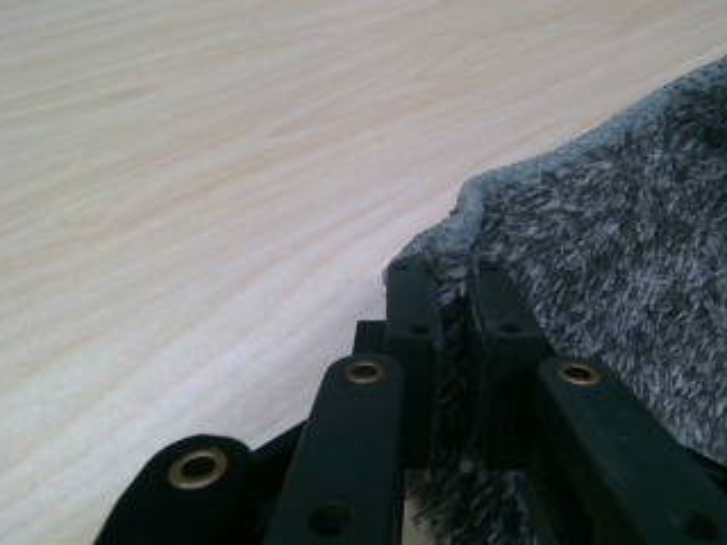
In the real scene, the spot at pixel (101, 91) and the towel @ (655, 260) are separated by 0.23 m, point to point.
Measured from the camera, the spot at pixel (101, 91) sits behind the spot at pixel (682, 396) by 0.12 m.
The range offset of the spot at pixel (419, 153) beyond the towel @ (655, 260) is 0.09 m.
